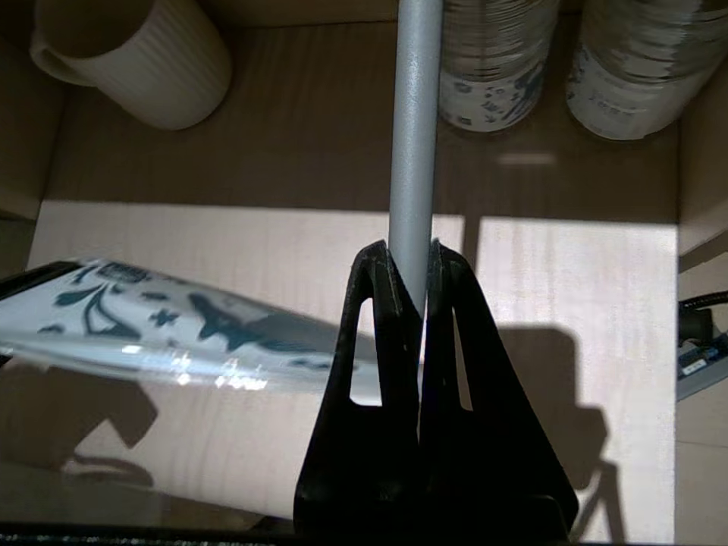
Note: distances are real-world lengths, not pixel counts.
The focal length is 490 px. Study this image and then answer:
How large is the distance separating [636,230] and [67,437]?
1.416 feet

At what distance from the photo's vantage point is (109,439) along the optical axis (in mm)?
368

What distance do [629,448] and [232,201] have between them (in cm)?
30.9

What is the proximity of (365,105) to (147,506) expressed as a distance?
0.331 m

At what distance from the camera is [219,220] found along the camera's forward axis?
1.239ft

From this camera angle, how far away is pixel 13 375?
0.405 m

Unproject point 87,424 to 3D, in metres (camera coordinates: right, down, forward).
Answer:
(-0.215, 0.117, 0.377)

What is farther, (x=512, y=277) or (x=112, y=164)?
(x=112, y=164)

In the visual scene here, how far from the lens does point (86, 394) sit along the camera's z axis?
38.1 centimetres

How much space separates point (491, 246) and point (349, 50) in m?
0.190

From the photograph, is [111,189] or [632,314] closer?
[632,314]

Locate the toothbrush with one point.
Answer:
(414,129)

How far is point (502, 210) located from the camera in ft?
1.027

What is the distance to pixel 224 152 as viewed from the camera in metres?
0.390

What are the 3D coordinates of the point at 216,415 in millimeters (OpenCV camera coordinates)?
(-104, 101, 343)

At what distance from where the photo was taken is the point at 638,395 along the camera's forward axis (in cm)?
26.7

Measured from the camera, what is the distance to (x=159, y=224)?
393 mm
